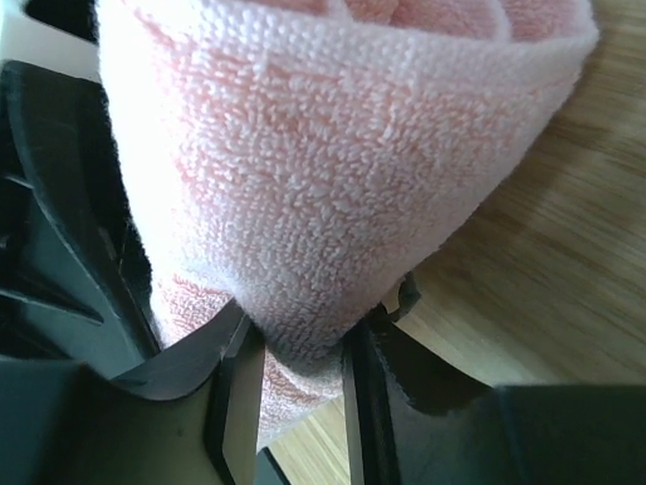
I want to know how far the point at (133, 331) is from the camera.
15.5cm
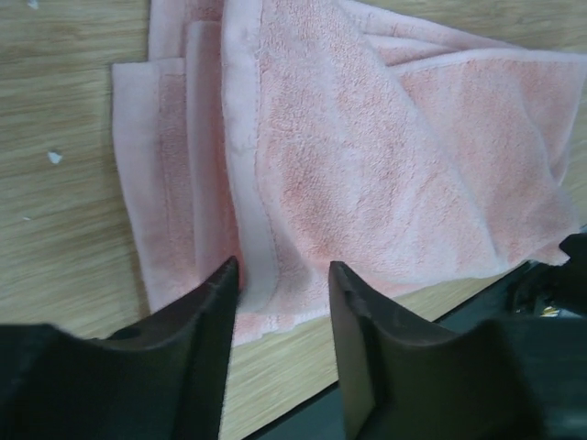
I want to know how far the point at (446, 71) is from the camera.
22.2cm
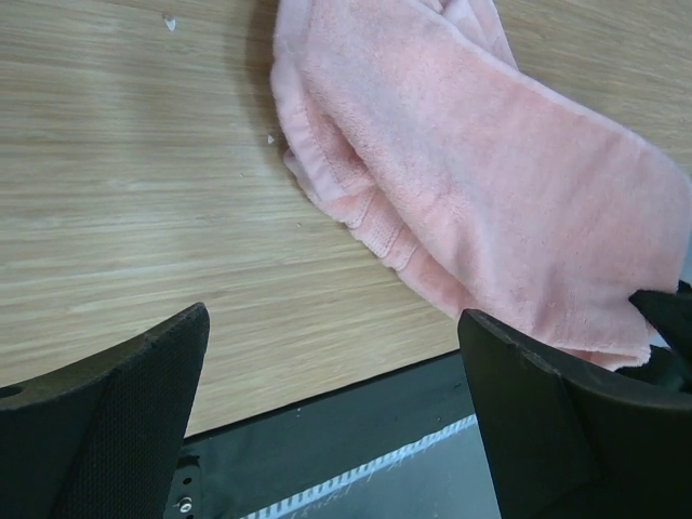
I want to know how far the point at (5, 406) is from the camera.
6.2cm
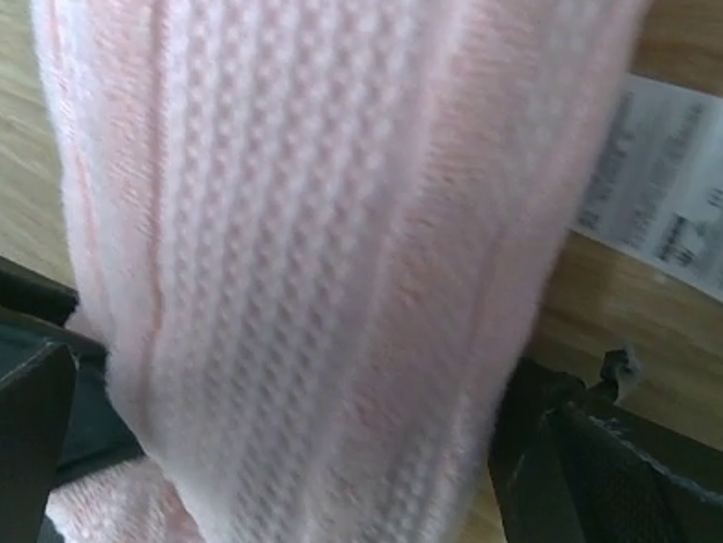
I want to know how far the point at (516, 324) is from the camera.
12.4cm
